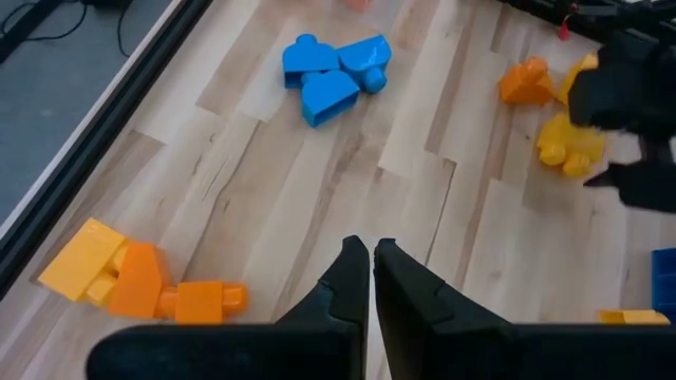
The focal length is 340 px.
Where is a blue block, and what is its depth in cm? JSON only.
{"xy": [364, 56], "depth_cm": 39.9}
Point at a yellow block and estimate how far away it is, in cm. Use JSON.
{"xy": [80, 273], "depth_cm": 29.2}
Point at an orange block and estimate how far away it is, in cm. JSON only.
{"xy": [526, 84], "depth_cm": 41.6}
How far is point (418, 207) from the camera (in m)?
0.384
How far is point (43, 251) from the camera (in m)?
0.320
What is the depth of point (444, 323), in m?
0.057
